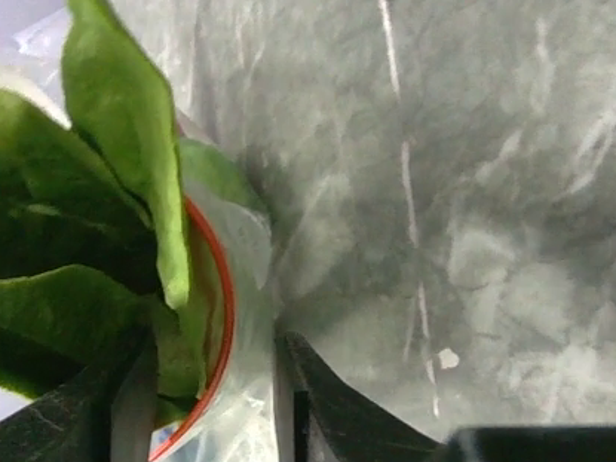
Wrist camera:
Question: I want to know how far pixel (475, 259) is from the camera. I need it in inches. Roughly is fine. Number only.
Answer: 7

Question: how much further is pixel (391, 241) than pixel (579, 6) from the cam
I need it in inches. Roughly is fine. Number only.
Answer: 3

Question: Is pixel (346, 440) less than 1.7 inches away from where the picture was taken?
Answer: No.

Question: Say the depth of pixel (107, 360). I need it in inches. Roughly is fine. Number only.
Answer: 5

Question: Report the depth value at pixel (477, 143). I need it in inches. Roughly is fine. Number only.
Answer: 7

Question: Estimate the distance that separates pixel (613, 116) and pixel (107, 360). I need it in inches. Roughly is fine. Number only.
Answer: 4

